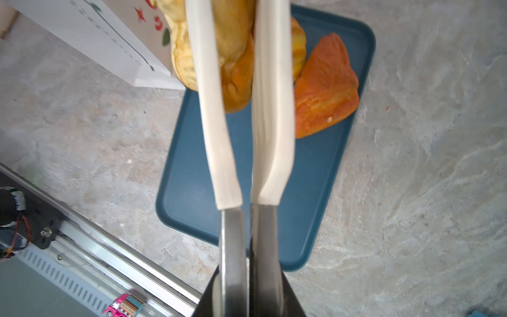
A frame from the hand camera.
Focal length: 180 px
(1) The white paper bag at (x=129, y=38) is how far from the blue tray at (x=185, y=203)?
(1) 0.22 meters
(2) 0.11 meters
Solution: 1
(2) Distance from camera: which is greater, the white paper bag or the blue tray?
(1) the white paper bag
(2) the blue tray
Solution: 2
